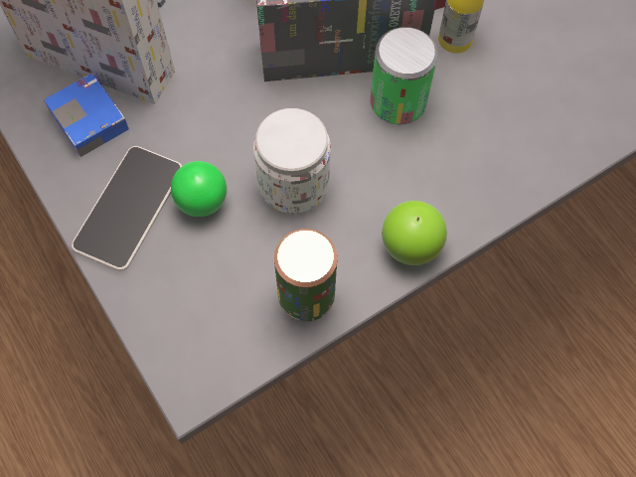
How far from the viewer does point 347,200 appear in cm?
102.5

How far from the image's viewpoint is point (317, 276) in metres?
0.85

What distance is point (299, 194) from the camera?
38.00 inches

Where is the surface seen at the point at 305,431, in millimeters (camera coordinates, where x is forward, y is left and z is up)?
(1701, 25, -396)

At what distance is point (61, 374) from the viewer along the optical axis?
5.732 ft

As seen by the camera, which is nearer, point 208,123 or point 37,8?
point 37,8

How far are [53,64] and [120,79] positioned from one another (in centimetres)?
11.1

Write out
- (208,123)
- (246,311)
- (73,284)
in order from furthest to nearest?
(73,284) > (208,123) > (246,311)

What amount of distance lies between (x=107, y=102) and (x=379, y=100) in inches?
13.44

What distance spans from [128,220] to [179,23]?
303 mm

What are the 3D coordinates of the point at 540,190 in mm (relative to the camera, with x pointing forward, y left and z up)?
(1032, -276, 60)

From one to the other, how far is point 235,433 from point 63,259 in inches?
21.78

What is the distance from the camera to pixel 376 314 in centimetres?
96.7

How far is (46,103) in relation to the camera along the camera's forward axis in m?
1.05

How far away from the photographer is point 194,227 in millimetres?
1009

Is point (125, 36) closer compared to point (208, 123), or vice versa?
point (125, 36)

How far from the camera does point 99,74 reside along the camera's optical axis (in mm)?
1067

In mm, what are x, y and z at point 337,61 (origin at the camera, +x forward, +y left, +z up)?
(1070, -25, 229)

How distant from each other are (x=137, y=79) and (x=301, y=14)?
0.22 metres

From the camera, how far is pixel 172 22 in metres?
1.13

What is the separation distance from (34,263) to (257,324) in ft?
3.45

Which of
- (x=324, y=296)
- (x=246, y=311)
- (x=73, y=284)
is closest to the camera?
(x=324, y=296)
